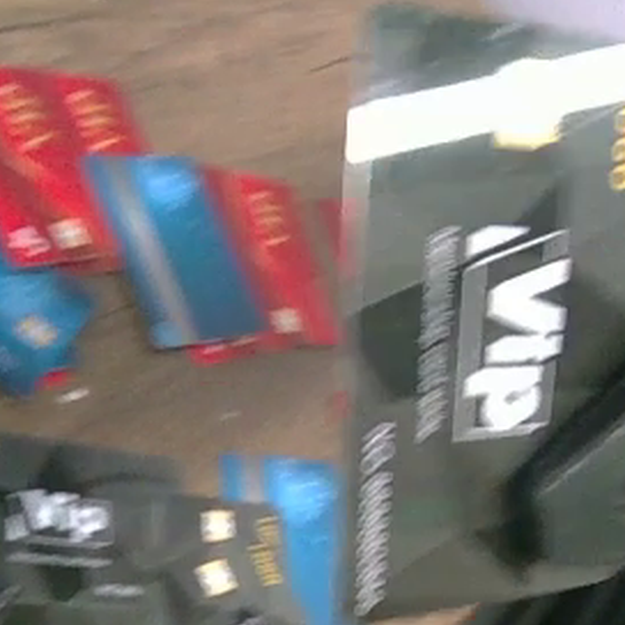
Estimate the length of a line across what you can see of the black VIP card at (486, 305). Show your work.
Actual size ≈ 8.5 cm
Edges: (443, 607), (526, 25)
Size in pixels = √((526 − 443)² + (607 − 25)²) = 588 px
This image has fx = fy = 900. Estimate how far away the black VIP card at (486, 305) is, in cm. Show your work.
Depth = focal length × actual size ÷ size in pixels = 900 × 8.5 ÷ 588 = 13.0 cm
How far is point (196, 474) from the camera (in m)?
0.32
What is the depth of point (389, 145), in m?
0.12
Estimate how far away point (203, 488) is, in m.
0.32
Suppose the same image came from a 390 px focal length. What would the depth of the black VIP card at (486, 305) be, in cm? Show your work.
Depth = focal length × actual size ÷ size in pixels = 390 × 8.5 ÷ 588 = 5.6 cm
